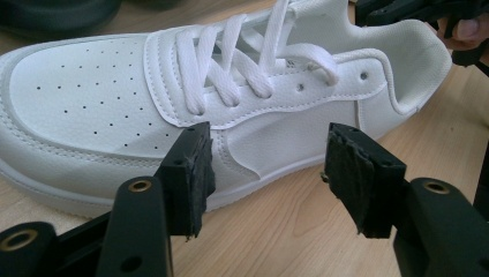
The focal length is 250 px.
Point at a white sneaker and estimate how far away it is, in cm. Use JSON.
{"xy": [104, 95], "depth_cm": 11.3}
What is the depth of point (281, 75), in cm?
12.6
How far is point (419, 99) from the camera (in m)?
0.17
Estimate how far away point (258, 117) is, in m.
0.13
